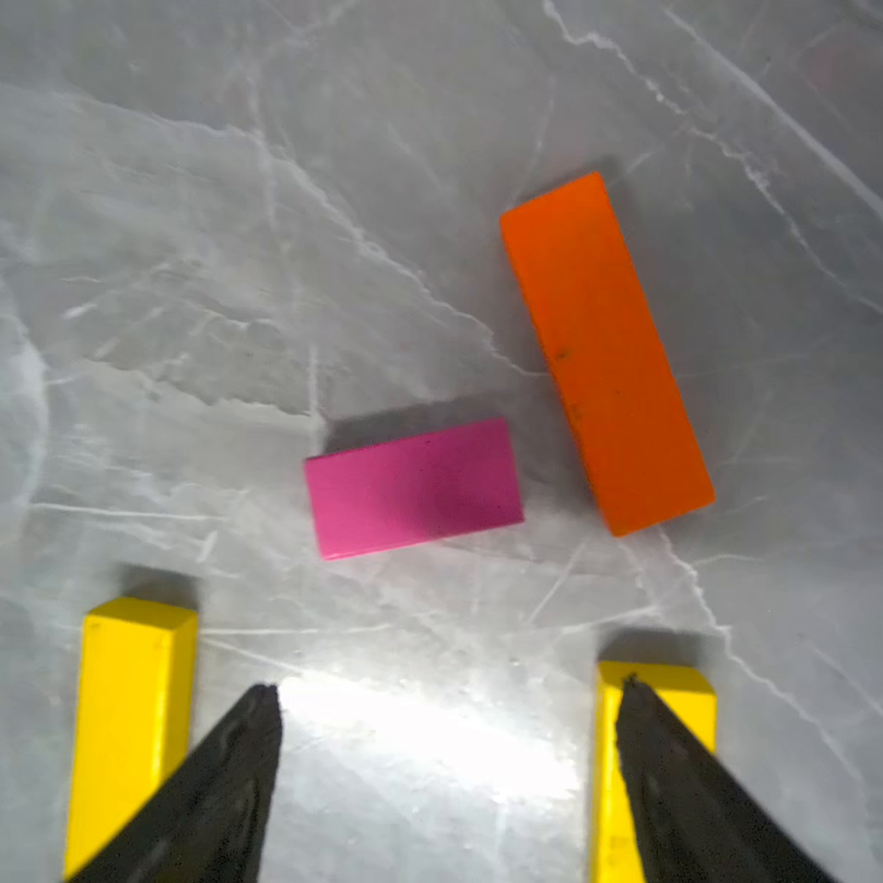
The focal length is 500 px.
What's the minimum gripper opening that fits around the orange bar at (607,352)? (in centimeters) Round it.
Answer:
about 3 cm
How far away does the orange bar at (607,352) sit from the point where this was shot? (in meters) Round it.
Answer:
about 0.14 m
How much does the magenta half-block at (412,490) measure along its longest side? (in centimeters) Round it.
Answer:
about 6 cm
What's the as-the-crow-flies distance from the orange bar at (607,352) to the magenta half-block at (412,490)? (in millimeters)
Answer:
about 64 mm
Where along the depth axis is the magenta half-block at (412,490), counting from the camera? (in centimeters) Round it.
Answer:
about 14 cm
